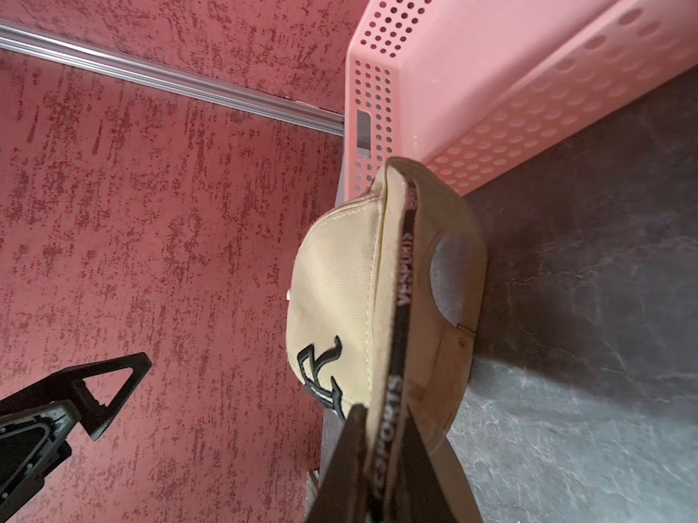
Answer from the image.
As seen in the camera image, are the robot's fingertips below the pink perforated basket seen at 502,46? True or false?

true

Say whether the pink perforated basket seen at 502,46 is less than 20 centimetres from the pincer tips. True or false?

false

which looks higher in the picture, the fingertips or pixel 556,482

the fingertips

